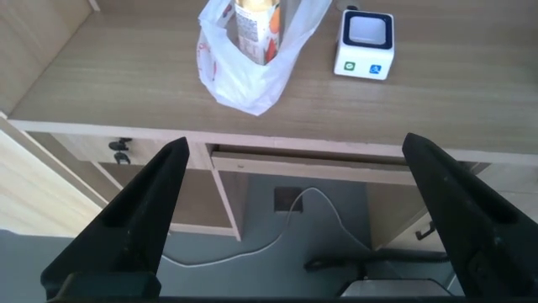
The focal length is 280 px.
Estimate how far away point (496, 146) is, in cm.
43.2
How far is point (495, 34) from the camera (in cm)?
59.4
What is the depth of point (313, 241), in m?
1.04
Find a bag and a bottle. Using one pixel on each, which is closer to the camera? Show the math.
Bag: at (245, 84), depth ≈ 37.1 cm
Bottle: at (261, 42), depth ≈ 44.6 cm
Compare the depths: 37.1 < 44.6
Closer to the camera: bag
